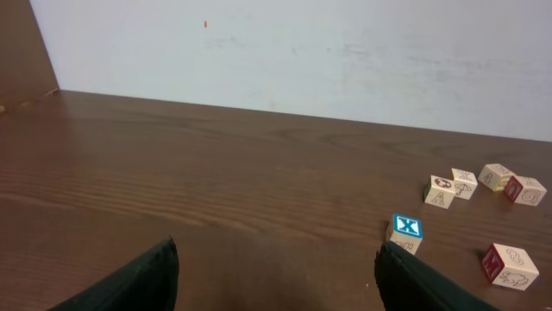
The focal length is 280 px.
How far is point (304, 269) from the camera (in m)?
0.28
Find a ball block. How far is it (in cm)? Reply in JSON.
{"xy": [405, 232], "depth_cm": 29.3}
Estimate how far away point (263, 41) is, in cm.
53.9
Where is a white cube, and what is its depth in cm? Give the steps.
Pixel: (464, 178)
Opposite edges: (464, 171), (464, 198)
Size in pixels = 198 - 171 = 27 px
Actual size ≈ 3.8 cm
Distance = focal length * actual size / size in pixels = 280 * 3.8 / 27 = 39.4 cm
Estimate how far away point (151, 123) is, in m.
0.53
